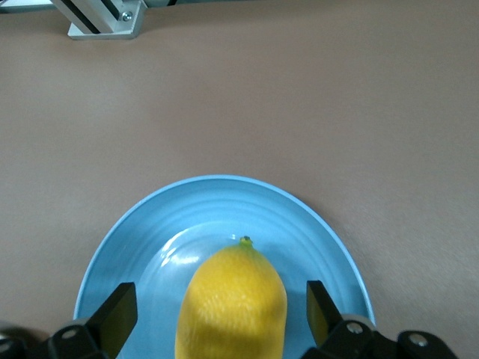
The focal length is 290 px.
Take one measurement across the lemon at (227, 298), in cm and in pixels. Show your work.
Physical size: about 5.7 cm
Edges: (184, 298), (287, 298)
Size in pixels = 287 - 184 = 103 px
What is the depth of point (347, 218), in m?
0.204
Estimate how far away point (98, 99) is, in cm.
28.4
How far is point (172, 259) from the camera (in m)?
0.216
